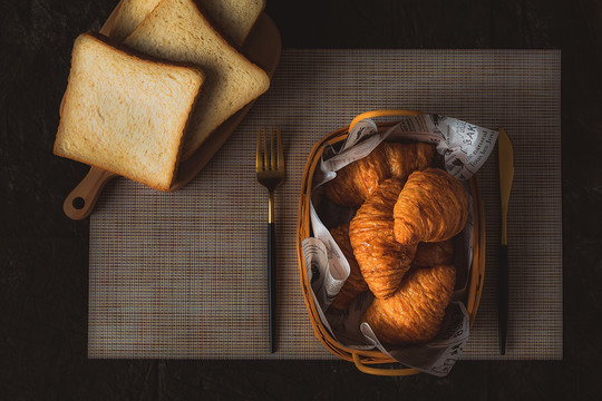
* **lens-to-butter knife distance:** 73.3 cm
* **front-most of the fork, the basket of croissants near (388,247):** The basket of croissants
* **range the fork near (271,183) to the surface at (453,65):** 21.3 cm
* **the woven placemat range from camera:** 74.8 cm
